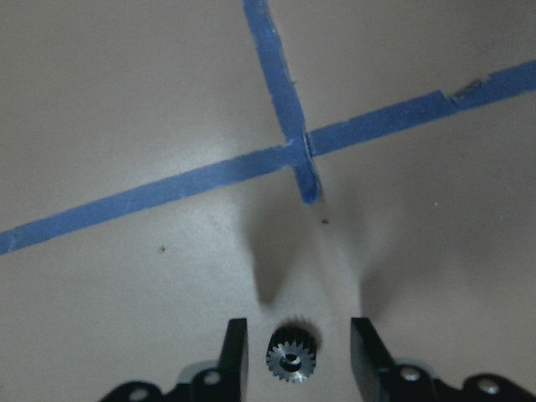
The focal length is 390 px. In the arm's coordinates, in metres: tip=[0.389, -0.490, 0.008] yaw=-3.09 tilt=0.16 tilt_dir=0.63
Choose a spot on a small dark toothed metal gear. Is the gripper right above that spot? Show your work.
Small dark toothed metal gear: at (291, 356)
Where the gripper would land: (300, 328)
Gap right in the image ≈ -0.004 m
Gap up in the image ≈ -0.013 m
Image right, in the arm's axes = (cos(yaw), sin(yaw)) = (cos(-3.09), sin(-3.09)) = (-0.999, -0.052)
Image up, in the arm's axes = (-sin(yaw), cos(yaw)) = (0.052, -0.999)
Move = gap right × image right + gap up × image up = -0.004 × (-0.999, -0.052) + (-0.013) × (0.052, -0.999) = (0.003, 0.013) m
Target = tip + move = (0.389, -0.490) + (0.003, 0.013) = (0.392, -0.477) m
Distance to move = √(0.003² + 0.013²) = 0.013 m
Lined up (within 0.02 m)? 0.013 < 0.02, so yes
